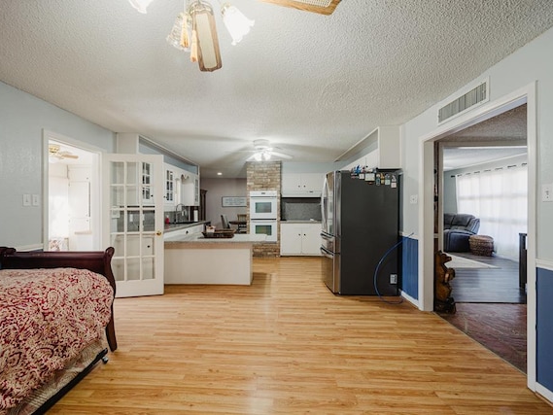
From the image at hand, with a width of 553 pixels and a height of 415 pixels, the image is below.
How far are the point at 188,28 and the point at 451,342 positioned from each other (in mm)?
3116

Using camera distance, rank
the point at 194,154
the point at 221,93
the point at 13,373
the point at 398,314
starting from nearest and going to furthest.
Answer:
the point at 13,373, the point at 221,93, the point at 398,314, the point at 194,154

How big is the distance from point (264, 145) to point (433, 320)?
3335 mm

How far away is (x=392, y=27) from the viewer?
5.48 ft

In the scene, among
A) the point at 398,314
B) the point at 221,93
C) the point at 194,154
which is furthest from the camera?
the point at 194,154

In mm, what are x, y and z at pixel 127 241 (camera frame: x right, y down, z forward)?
(-2062, 468, 3451)

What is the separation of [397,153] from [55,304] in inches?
156

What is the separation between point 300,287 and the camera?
3930mm

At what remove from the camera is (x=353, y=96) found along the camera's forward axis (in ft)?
8.86

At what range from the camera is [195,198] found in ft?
21.7

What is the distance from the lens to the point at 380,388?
178 centimetres

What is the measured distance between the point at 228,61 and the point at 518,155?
7.00 meters

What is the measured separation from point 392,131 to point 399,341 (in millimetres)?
2647

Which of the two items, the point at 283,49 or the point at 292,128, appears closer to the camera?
the point at 283,49

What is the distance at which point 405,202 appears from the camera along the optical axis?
3531 millimetres

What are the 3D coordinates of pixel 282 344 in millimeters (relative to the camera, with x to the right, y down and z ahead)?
(43, 1207, 2284)

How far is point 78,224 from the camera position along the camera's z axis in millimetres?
4896

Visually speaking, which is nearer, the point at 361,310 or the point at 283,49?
the point at 283,49

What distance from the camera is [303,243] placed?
6.22 metres

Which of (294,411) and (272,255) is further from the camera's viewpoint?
(272,255)

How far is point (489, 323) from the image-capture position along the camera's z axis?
286 centimetres

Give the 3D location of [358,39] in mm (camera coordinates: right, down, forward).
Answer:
(543, -1134, 1774)

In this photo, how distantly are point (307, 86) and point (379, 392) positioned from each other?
2.49m
